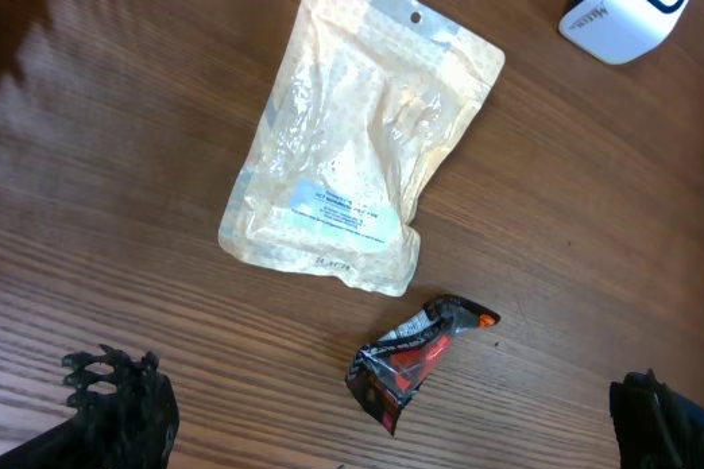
Query: Would a move to the left bring the gripper in line with the white scanner?
Result: No
Query: Which direction, up or down in its own view, must the hand go to point right at the white scanner? Answer in a sentence.
Result: The gripper should go up.
Query: With a tolerance of 3 cm, is the gripper pointed at the white packet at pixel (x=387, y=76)?
Result: No
Query: How far to go forward till I'm level with the white packet? A rough figure will do. Answer in a sentence.
Result: I'd say 27 cm.
Query: How far is it, along the gripper's heading, from the fingertips to the white scanner? A rough figure will do. Tell me briefly.
Result: Close to 36 cm.
